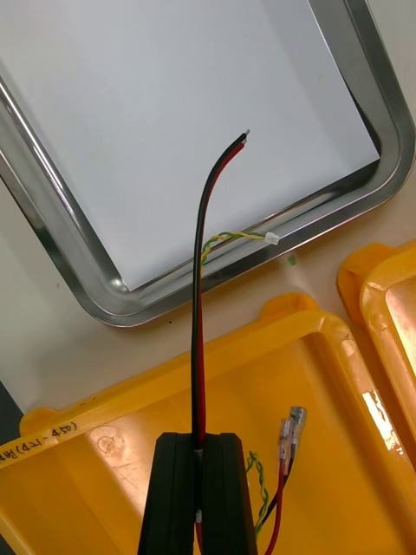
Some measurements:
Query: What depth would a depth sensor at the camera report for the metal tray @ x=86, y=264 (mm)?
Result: 264 mm
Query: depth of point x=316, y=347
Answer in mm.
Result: 279 mm
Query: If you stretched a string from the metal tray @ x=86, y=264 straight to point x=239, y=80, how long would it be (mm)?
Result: 175 mm
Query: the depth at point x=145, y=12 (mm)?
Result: 233 mm
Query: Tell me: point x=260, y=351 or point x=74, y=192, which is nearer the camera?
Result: Point x=260, y=351
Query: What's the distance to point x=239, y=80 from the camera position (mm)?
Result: 238 mm
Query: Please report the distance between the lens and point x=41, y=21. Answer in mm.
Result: 240 mm
